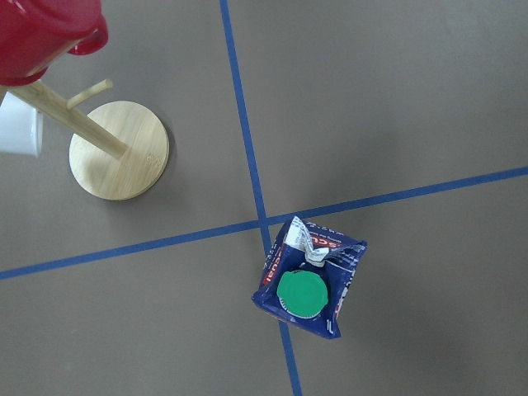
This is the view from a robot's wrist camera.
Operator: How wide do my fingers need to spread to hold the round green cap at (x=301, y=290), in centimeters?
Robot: 3.4
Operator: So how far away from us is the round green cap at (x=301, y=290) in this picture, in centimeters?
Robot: 26.3
